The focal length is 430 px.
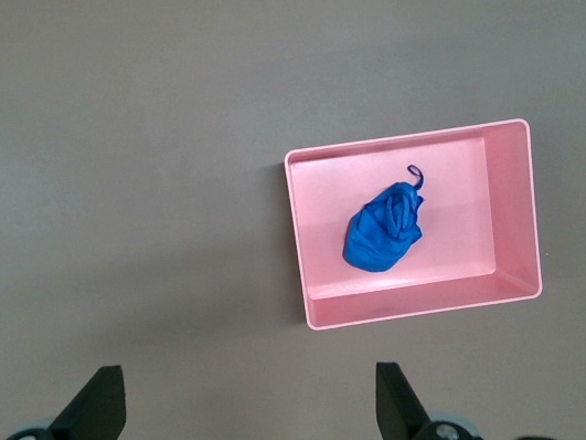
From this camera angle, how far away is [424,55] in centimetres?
63.7

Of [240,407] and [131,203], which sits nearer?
[131,203]

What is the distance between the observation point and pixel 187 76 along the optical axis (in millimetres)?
625

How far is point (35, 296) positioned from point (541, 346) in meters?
0.812

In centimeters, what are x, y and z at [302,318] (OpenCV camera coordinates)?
(1.5, 15.6, 67.8)

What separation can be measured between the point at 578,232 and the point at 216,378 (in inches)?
24.33

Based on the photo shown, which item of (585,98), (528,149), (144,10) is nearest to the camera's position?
(528,149)

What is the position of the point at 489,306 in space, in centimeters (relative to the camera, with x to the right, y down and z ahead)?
(31.3, 13.8, 69.0)

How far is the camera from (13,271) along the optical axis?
649mm

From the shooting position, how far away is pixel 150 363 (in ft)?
2.218

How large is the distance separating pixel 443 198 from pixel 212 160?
1.174 ft

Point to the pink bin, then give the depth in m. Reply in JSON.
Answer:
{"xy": [407, 311], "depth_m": 0.594}

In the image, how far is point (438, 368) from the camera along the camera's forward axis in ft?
2.292

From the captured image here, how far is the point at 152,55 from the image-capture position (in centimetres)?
61.9

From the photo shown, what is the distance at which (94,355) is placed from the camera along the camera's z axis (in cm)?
67.0

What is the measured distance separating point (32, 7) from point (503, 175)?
729mm

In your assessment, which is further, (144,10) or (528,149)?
(144,10)

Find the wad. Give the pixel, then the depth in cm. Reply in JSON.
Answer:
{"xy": [384, 227], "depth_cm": 63.6}

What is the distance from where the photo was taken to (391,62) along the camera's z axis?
636 millimetres
